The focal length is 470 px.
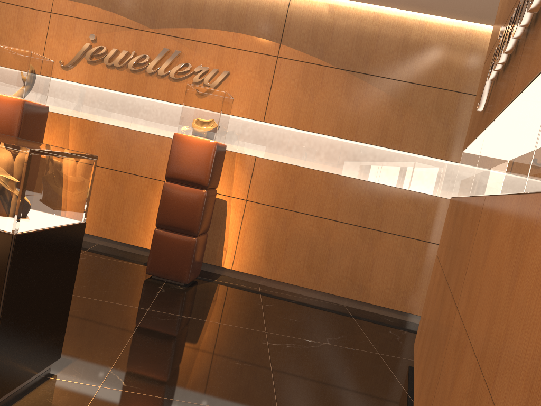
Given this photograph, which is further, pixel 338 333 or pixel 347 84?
pixel 347 84

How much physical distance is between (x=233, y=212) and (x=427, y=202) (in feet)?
7.14

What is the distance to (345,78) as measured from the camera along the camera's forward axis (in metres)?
5.22

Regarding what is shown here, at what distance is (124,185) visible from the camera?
18.3ft

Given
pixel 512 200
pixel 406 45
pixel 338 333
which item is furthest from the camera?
pixel 406 45

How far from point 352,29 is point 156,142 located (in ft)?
8.45

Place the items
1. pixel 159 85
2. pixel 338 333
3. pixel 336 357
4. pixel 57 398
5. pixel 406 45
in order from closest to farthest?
pixel 57 398
pixel 336 357
pixel 338 333
pixel 406 45
pixel 159 85

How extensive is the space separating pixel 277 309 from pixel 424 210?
1.97m

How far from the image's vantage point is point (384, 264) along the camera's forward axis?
5.27 metres

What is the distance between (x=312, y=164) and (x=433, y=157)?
1327 mm

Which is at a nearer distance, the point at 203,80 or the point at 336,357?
the point at 336,357

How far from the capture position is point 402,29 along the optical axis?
5.12 m

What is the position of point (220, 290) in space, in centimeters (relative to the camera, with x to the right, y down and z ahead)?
(-53, 91, 489)

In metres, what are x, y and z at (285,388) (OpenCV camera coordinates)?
(0.10, 1.19, 3.01)

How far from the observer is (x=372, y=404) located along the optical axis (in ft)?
10.1

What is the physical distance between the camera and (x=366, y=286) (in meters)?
5.30

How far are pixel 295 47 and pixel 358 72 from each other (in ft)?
2.52

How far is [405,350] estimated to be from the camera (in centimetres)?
429

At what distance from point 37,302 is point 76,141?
12.3ft

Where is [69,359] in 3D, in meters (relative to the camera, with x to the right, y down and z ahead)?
(-1.19, 0.93, 2.78)

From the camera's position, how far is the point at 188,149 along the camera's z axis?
4.63 meters

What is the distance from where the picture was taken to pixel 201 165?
15.2 feet

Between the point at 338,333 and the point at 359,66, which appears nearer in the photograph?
the point at 338,333
